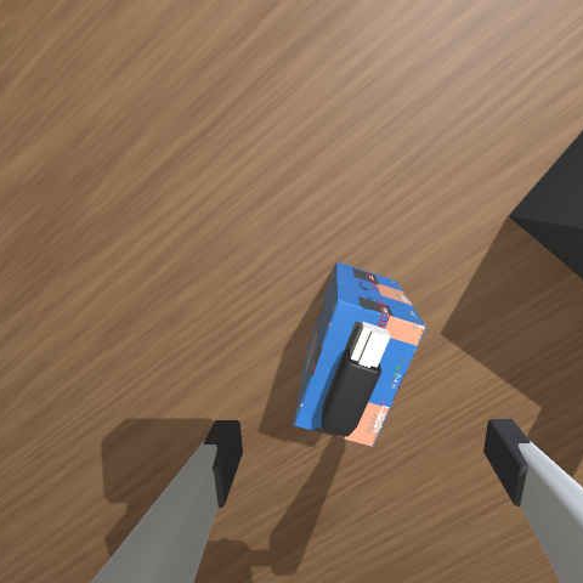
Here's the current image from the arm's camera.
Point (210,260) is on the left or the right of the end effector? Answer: Left.
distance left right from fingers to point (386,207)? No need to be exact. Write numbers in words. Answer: Right: two centimetres.
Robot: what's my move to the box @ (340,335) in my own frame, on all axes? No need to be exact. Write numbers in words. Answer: Left: one centimetre; up: two centimetres; forward: four centimetres.
